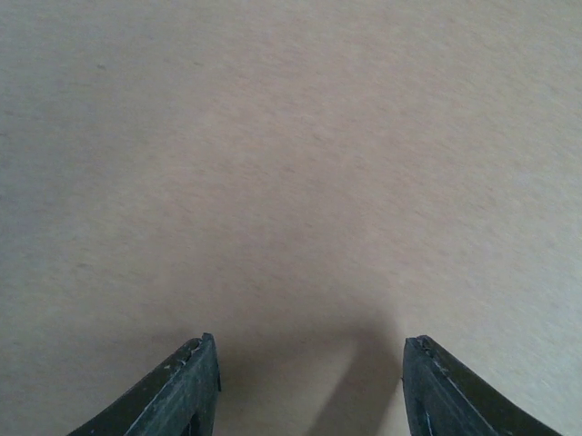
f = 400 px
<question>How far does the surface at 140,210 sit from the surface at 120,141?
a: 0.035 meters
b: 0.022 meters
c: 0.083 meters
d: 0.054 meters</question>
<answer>b</answer>
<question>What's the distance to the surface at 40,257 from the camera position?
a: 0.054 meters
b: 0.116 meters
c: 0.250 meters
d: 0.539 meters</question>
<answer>b</answer>
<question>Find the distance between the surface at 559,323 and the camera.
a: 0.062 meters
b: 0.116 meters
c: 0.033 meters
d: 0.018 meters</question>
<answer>b</answer>
